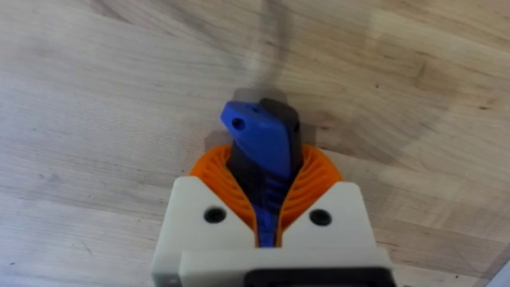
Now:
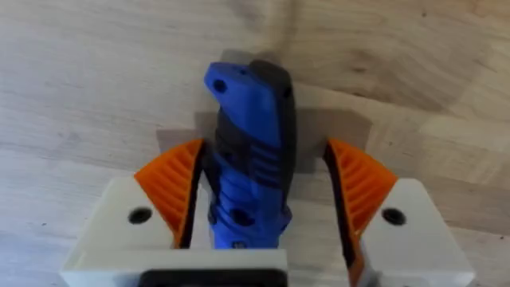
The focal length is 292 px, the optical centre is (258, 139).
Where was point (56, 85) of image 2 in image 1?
[42, 131]
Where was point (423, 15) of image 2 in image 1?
[376, 86]
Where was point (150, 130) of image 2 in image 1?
[131, 174]
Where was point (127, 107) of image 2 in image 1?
[111, 152]
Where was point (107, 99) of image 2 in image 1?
[92, 145]
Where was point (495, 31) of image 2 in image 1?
[436, 101]
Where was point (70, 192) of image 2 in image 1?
[44, 231]
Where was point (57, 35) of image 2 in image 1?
[49, 87]
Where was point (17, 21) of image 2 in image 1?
[12, 74]
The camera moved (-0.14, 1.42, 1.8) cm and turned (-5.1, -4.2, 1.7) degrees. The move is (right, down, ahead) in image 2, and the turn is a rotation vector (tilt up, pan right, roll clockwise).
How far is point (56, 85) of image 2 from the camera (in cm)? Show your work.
Same point in image 1: (42, 131)
Lens distortion: small
Without the rotation = (42, 131) rotated by (5.1, 4.2, -1.7) degrees = (72, 112)
Disparity in y = 112 - 85 = 27 px
Pixels from centre = 112 - 139 = -27 px
Depth = (focal length * move down - pixels from centre * move ahead) / disparity = (292 * 1.42 - (-27) * 1.8) / 27 = (414.64 - (-48.6)) / 27 = 463.24 / 27 = 17.2 cm
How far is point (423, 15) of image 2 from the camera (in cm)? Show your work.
Same point in image 1: (376, 86)
Lens distortion: small
Without the rotation = (376, 86) rotated by (5.1, 4.2, -1.7) degrees = (402, 52)
Disparity in y = 52 - 15 = 37 px
Pixels from centre = 52 - 139 = -87 px
Depth = (focal length * move down - pixels from centre * move ahead) / disparity = (292 * 1.42 - (-87) * 1.8) / 37 = (414.64 - (-156.6)) / 37 = 571.24 / 37 = 15.4 cm
